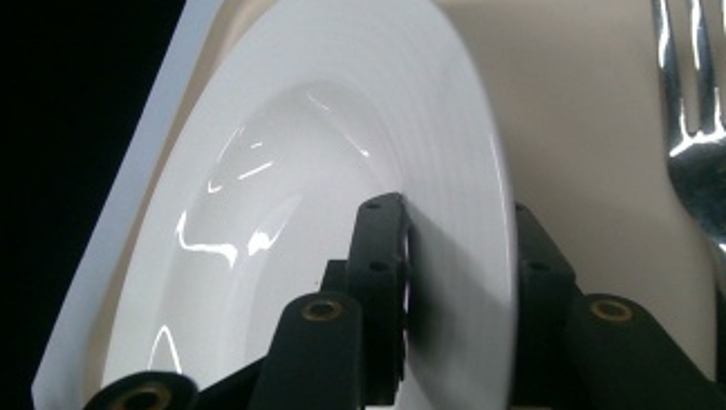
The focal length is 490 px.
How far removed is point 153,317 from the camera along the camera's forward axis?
20.7 centimetres

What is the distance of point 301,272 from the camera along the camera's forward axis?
18.1 cm

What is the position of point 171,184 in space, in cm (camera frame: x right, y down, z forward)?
(-8.4, -0.9, 22.2)

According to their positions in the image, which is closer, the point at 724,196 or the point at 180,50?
the point at 724,196

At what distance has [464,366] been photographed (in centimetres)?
7.3

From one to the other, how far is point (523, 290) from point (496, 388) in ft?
0.050

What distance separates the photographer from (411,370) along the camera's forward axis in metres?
0.083

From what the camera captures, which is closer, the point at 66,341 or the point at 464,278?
the point at 464,278

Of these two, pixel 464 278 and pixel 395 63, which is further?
pixel 395 63

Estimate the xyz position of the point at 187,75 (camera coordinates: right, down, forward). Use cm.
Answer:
(-12.7, -9.4, 36.8)

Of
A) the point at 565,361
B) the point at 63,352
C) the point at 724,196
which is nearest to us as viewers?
the point at 565,361

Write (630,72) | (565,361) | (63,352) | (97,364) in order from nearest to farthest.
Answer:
(565,361), (630,72), (97,364), (63,352)

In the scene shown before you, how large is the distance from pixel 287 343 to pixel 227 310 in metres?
0.144

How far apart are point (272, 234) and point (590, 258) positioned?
0.417ft

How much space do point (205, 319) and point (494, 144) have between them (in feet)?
0.526

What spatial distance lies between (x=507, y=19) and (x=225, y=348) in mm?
156

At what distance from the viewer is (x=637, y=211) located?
0.102m

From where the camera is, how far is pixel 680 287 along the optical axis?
91 mm

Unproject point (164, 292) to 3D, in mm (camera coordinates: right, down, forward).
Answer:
(-82, 37, 209)

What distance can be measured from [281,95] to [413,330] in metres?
0.123

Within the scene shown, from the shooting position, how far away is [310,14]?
0.165 m

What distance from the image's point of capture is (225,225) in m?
0.208

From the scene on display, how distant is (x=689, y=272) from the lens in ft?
0.298
